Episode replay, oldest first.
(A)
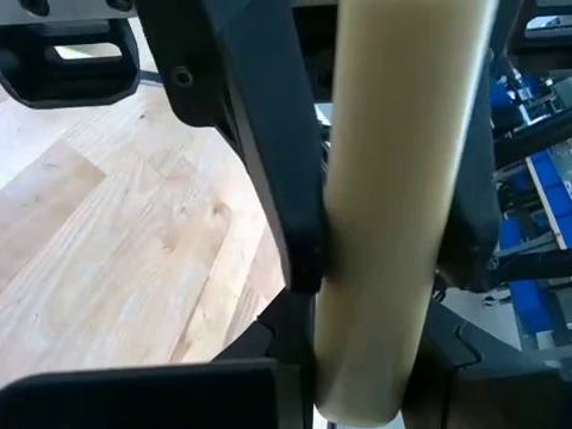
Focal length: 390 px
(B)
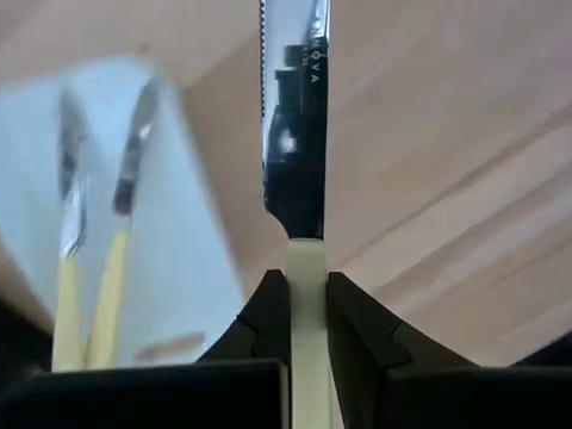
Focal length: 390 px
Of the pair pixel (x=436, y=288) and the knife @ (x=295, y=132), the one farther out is pixel (x=436, y=288).
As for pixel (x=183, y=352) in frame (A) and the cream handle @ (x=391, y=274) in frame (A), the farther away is pixel (x=183, y=352) in frame (A).
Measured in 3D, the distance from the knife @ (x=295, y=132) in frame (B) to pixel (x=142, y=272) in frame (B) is twenty-five centimetres.
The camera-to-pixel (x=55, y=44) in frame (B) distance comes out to twenty-four centimetres.
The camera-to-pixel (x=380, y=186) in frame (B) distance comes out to thirty-two centimetres.
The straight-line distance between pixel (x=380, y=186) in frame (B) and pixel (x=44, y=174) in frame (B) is twenty-five centimetres.
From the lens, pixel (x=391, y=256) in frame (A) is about six centimetres away.
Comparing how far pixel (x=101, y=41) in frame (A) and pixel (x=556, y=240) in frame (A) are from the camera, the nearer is pixel (x=101, y=41) in frame (A).
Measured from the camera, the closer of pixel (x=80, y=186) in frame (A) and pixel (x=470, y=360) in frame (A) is pixel (x=470, y=360) in frame (A).
